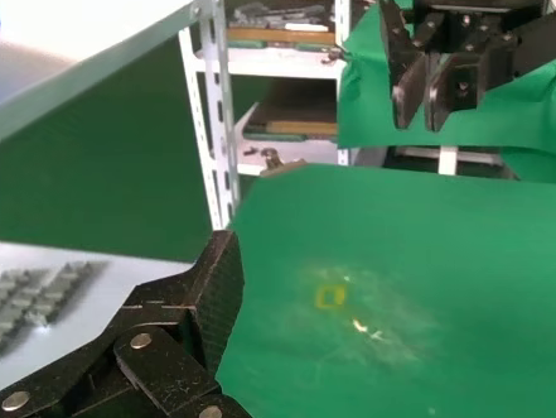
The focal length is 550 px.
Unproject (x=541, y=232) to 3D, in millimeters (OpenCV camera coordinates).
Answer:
(323, 30, 630)

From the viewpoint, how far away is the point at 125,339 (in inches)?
4.55

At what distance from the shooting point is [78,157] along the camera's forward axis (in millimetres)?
2403

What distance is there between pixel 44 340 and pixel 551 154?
105.7cm

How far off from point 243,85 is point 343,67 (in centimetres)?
159.9

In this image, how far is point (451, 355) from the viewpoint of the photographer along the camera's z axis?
19.34 inches

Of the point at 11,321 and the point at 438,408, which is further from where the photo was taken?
the point at 11,321

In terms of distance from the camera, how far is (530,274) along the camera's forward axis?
1.873 feet

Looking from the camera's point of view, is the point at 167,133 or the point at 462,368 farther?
the point at 167,133

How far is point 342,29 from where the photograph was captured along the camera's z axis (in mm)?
1350

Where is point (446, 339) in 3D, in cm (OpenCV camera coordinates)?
(16.3, 12.5, 50.9)

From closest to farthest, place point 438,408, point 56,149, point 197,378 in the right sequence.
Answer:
point 197,378 < point 438,408 < point 56,149

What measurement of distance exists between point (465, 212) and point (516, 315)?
0.588 feet

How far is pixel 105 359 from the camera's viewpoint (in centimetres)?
11.3

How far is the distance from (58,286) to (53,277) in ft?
0.089

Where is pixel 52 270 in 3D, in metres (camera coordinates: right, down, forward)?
(-0.293, 0.082, 0.791)

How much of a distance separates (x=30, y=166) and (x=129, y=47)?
208.0cm

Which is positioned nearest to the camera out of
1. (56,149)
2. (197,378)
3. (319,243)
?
(197,378)

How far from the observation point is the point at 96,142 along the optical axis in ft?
8.221

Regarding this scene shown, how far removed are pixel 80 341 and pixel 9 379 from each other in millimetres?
77

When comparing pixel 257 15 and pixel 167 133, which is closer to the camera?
pixel 257 15

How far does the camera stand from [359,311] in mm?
547

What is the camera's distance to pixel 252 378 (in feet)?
1.611
